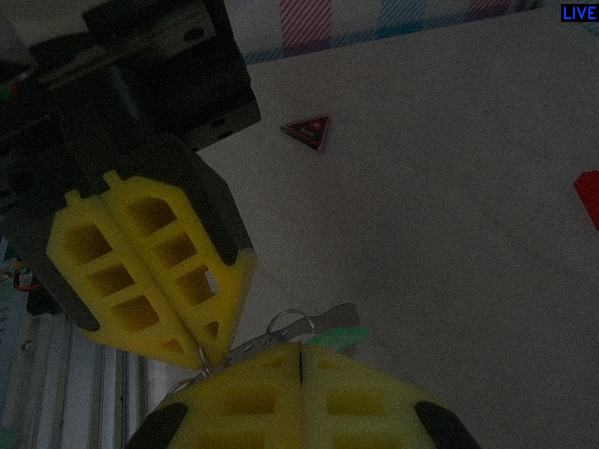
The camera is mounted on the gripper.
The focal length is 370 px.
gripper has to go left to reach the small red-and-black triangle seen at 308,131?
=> no
